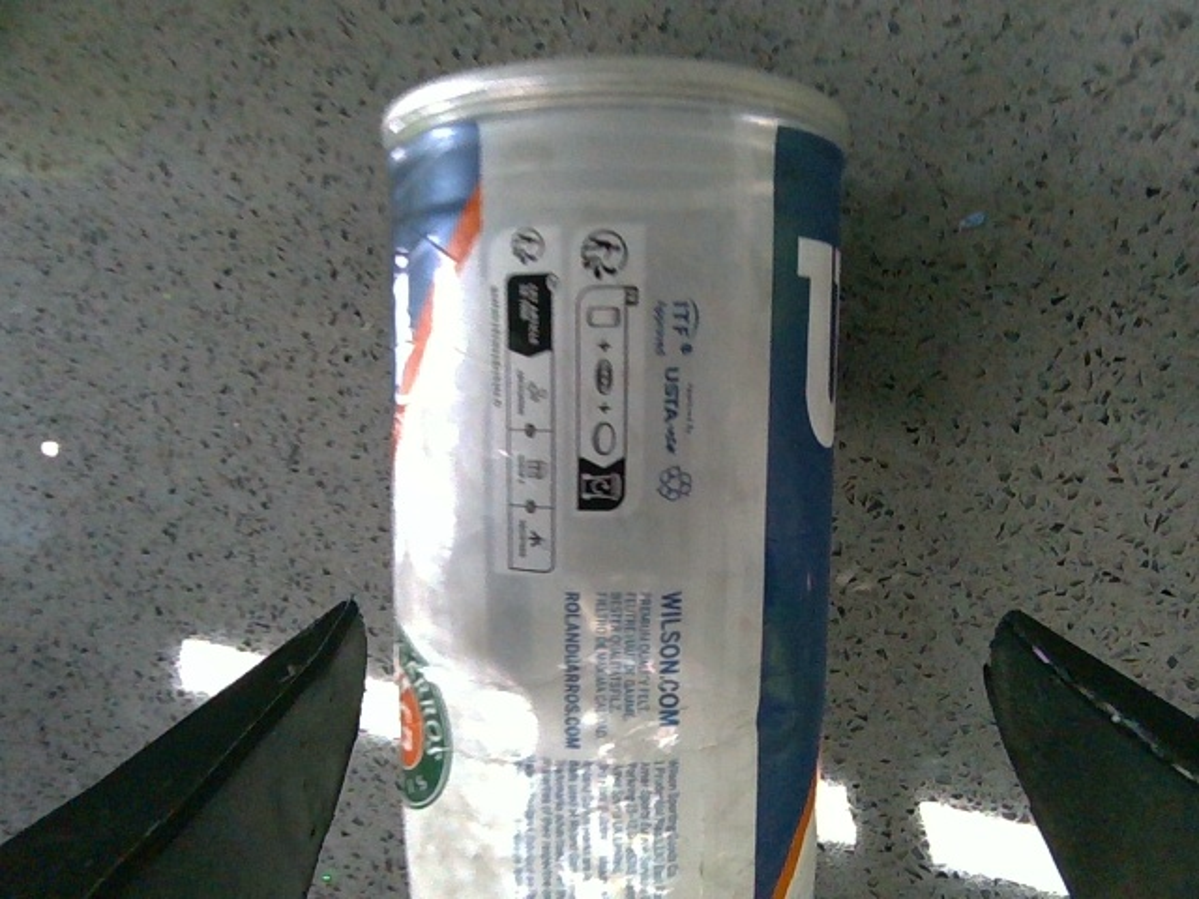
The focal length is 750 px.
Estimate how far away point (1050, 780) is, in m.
0.086
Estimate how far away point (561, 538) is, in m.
0.098
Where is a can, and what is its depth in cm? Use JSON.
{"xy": [619, 261], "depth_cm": 9.3}
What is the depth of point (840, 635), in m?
0.163
